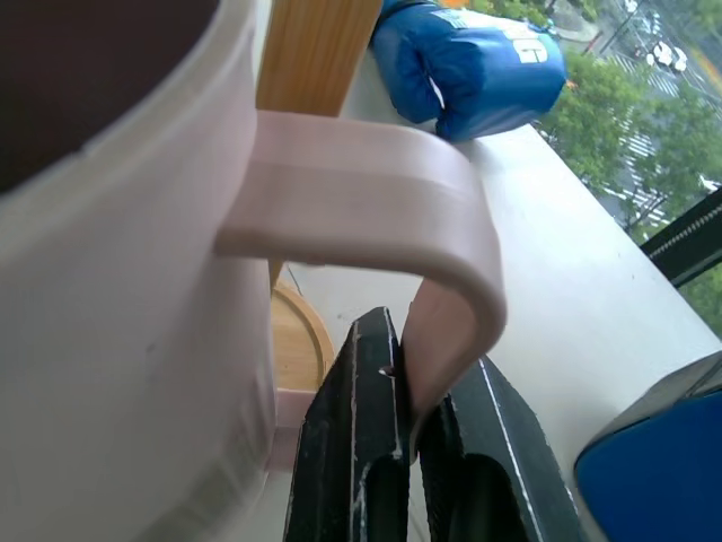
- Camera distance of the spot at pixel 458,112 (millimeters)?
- ~402 mm.
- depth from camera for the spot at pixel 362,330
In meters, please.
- ~0.080 m.
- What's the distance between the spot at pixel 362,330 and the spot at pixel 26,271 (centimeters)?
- ~5.0 cm.
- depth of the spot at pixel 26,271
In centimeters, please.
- ~4.9 cm.
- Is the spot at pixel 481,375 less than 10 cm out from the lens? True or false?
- True.
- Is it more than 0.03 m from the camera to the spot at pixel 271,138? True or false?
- True.
